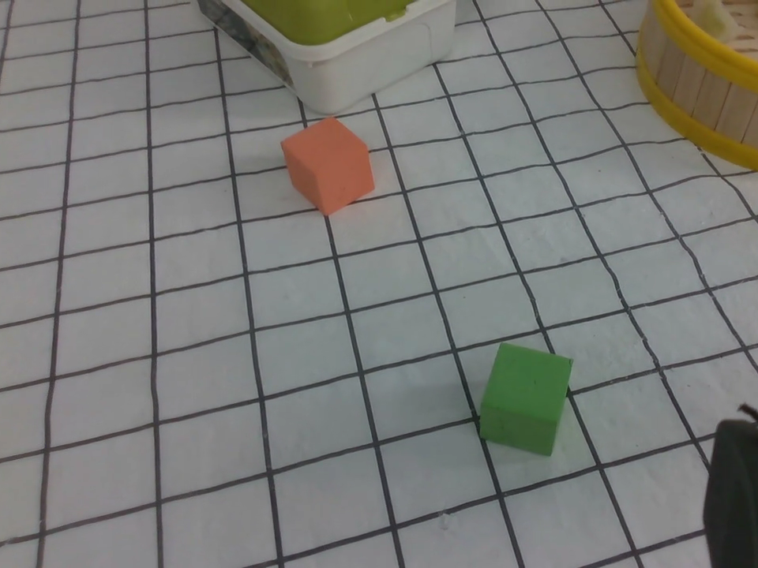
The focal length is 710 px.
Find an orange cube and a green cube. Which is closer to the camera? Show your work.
Orange cube: pixel (324, 151), depth ≈ 42.9 cm
Green cube: pixel (528, 383), depth ≈ 33.2 cm
Depths: 33.2 < 42.9
Closer to the camera: green cube
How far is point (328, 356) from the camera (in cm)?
38.4
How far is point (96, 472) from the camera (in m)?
0.339
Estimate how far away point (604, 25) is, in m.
0.602
